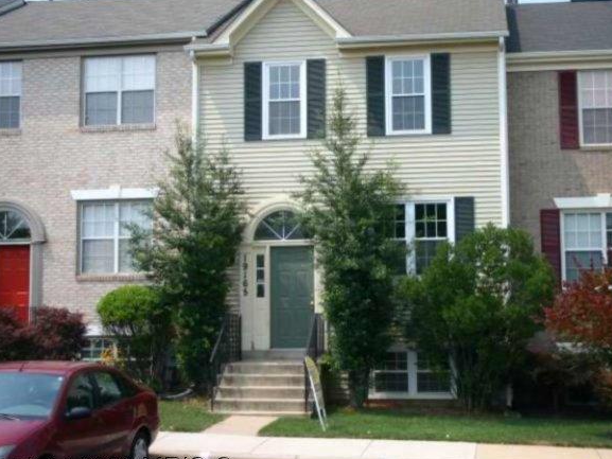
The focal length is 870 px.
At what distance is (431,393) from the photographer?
16568 millimetres

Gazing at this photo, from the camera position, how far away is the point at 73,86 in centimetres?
1875

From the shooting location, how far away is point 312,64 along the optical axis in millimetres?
17616

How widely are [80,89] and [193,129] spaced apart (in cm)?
286

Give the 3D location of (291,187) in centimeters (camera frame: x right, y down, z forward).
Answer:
(-30, -85, 1738)

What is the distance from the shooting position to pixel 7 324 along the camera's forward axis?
53.8ft

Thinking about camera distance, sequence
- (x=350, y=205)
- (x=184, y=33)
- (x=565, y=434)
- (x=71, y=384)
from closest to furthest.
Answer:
(x=71, y=384), (x=565, y=434), (x=350, y=205), (x=184, y=33)

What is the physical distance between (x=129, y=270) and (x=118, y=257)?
1.31ft

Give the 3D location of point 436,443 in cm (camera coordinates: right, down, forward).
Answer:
(185, 304, 1229)

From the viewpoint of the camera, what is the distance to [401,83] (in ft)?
57.1

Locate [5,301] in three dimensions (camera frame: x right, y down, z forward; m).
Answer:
(-6.41, 1.54, 18.75)

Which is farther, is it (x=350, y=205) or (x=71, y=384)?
(x=350, y=205)

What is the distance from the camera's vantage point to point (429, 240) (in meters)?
16.8

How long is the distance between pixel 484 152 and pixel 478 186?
27.0 inches

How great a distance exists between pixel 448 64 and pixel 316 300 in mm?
5402

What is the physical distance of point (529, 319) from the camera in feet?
47.6

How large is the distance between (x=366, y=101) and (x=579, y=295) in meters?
6.62

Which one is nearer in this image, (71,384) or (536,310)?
(71,384)

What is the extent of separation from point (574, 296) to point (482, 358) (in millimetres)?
2792

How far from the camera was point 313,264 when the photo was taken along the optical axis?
665 inches

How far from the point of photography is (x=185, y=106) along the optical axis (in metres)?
18.2

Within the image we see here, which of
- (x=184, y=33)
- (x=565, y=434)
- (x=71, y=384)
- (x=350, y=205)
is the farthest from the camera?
(x=184, y=33)
